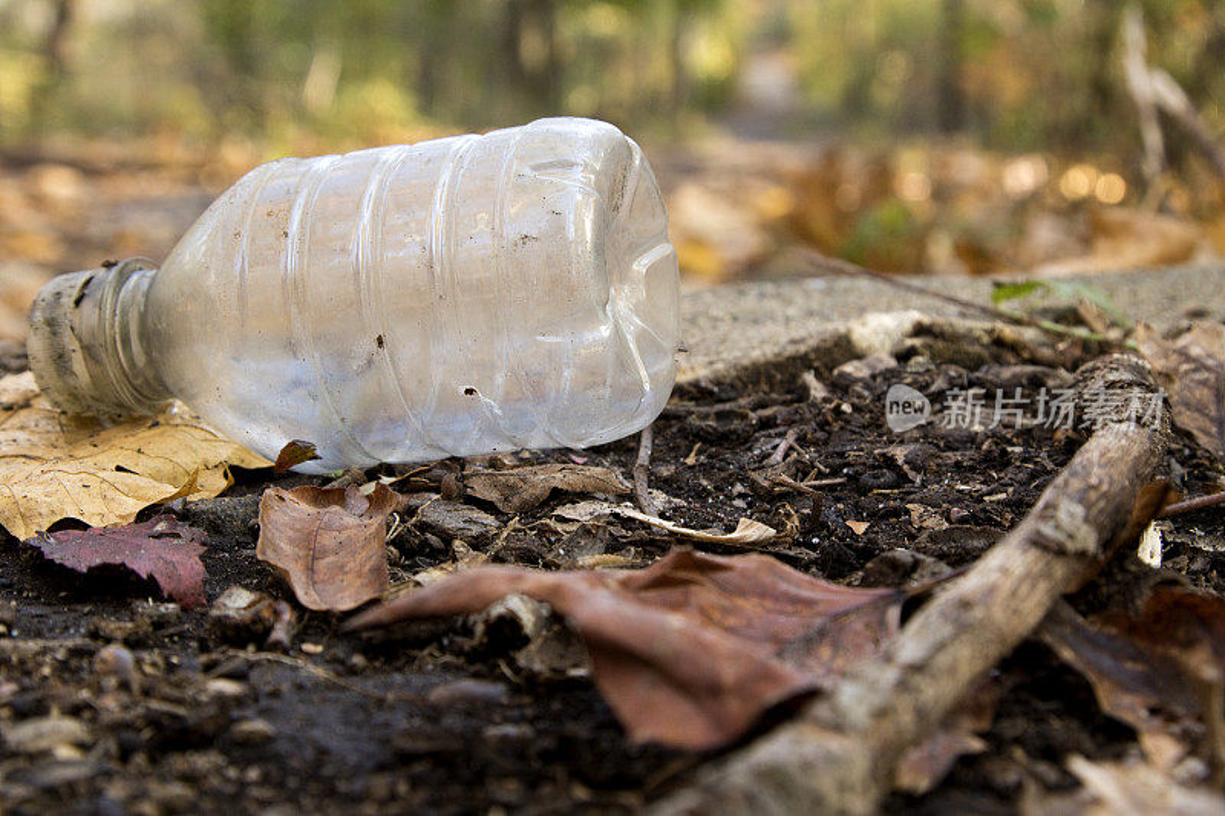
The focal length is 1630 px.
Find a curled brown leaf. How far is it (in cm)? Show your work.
Location: (686, 633)
Endpoints: (360, 614), (879, 646)
Size in pixels = sqrt((879 - 360)^2 + (646 - 614)^2) = 520 px
Actual size ≈ 8.1 cm
Depth = focal length * actual size / size in pixels = 1630 * 8.1 / 520 = 25.4 cm
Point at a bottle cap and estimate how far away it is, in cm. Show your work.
Location: (83, 342)
Endpoints: (80, 273), (86, 412)
Size in pixels = sqrt((86 - 80)^2 + (412 - 273)^2) = 139 px
Actual size ≈ 3.0 cm
Depth = focal length * actual size / size in pixels = 1630 * 3.0 / 139 = 35.2 cm
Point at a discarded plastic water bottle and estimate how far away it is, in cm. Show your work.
Location: (395, 302)
Endpoints: (28, 343), (676, 270)
Size in pixels = sqrt((676 - 28)^2 + (343 - 270)^2) = 652 px
Actual size ≈ 14.3 cm
Depth = focal length * actual size / size in pixels = 1630 * 14.3 / 652 = 35.8 cm
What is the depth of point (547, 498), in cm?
33.7
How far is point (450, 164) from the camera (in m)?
0.368
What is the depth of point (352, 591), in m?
0.290
